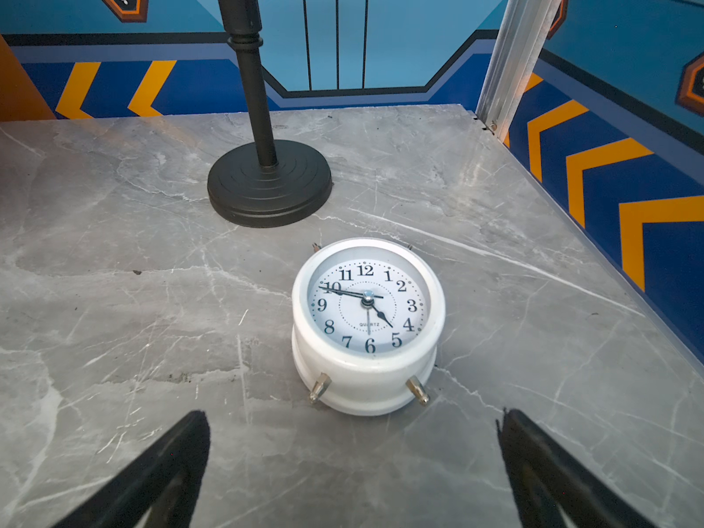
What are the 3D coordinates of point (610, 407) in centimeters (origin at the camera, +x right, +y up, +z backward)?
(14.7, -7.6, -17.0)

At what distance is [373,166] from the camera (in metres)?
0.314

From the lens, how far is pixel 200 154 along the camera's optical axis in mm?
318

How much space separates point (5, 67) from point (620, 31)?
64.3 centimetres

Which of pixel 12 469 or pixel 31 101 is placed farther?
pixel 31 101

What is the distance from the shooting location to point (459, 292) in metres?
0.216

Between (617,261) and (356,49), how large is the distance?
37.2 centimetres

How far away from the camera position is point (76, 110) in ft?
1.210

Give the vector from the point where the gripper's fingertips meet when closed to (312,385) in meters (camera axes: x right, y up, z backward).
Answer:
(-0.020, -0.012, -0.062)

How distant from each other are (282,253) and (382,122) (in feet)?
0.768

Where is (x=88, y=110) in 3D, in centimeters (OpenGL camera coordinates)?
(-33.3, 18.2, -37.1)

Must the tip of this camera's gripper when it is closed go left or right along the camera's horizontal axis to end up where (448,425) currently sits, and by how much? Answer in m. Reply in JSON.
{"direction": "right", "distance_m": 0.053}

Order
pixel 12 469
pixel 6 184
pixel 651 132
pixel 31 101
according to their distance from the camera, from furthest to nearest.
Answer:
1. pixel 31 101
2. pixel 6 184
3. pixel 651 132
4. pixel 12 469

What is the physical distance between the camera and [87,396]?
0.545ft

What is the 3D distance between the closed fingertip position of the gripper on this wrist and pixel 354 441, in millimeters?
71

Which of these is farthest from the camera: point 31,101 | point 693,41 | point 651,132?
point 31,101

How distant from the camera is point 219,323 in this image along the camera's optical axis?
19.5 cm

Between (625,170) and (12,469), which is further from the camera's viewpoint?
(625,170)

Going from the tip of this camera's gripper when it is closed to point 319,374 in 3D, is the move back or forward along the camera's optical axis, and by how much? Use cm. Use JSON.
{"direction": "forward", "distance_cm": 5.2}

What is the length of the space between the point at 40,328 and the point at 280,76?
343 mm

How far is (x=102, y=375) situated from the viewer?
0.173m

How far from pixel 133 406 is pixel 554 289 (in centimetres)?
28.0

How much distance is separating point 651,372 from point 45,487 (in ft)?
1.086

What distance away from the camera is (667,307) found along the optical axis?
25.8cm

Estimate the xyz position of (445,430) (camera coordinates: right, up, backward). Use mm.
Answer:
(50, -83, -160)

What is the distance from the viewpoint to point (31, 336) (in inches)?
7.34

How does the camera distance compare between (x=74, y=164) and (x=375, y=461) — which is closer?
(x=375, y=461)
